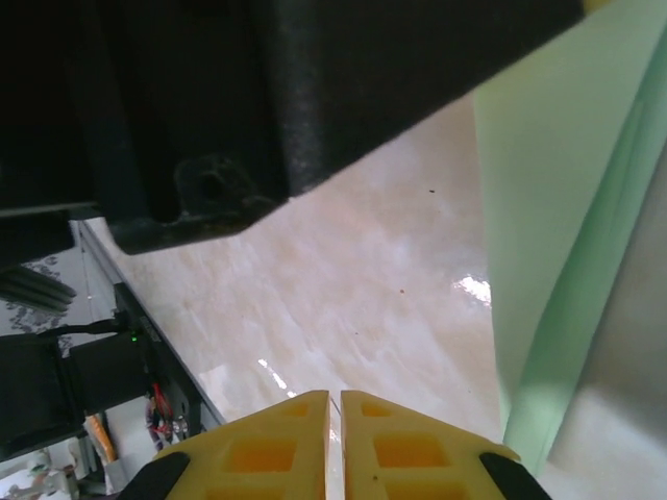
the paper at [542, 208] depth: 9.5 cm.
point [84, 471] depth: 102.2 cm.
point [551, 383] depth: 10.1 cm.
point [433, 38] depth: 3.9 cm.
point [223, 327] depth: 25.0 cm.
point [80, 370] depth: 33.0 cm.
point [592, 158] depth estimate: 8.5 cm.
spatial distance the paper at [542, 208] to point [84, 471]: 127.6 cm.
